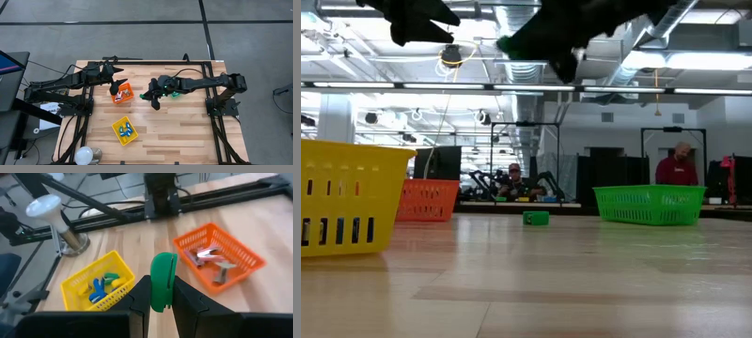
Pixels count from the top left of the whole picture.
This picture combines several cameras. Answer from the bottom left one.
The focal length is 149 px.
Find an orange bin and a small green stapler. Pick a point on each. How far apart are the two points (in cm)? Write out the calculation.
Orange bin: at (238, 248), depth ≈ 30.8 cm
Small green stapler: at (163, 280), depth ≈ 9.5 cm
Difference across the image ≈ 18.4 cm
Depth difference = 30.8 − 9.5 = 21.3 cm
Distance = √(difference across the image² + depth difference²) = √(18.4² + 21.3²) = 28.1 cm
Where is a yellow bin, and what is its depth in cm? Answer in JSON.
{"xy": [73, 289], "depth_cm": 36.4}
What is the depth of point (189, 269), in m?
0.36
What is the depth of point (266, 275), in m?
0.31
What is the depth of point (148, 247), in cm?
43.9
